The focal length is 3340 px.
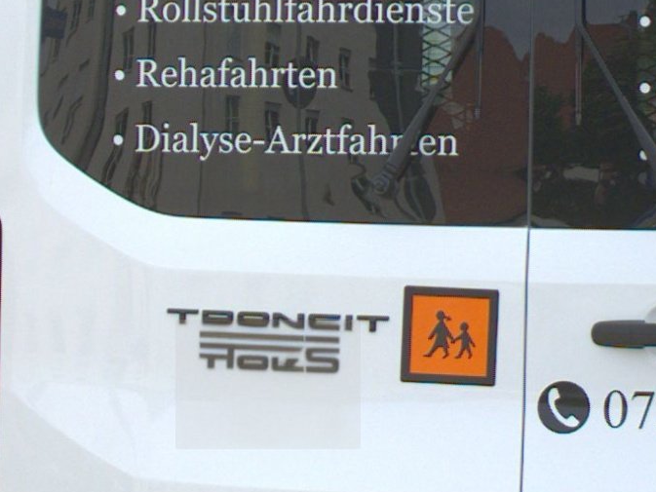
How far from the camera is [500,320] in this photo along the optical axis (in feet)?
16.7

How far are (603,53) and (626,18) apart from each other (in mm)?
117

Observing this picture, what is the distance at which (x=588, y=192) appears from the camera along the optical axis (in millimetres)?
5074

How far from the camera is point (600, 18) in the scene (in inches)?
199

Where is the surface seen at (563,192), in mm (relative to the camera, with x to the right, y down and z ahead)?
(361, -82, 5103)

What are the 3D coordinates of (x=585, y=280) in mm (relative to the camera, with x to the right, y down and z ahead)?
(390, 51, 5056)

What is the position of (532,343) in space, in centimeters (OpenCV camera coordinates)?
(31, 15, 503)

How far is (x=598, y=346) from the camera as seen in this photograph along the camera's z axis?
5.07m

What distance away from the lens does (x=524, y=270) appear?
5092mm

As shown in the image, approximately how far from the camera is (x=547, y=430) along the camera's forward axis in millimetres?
4860

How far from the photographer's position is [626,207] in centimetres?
504

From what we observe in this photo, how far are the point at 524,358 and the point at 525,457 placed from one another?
15 centimetres

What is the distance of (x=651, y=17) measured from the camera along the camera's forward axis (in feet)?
16.5

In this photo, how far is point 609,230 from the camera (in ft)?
16.5
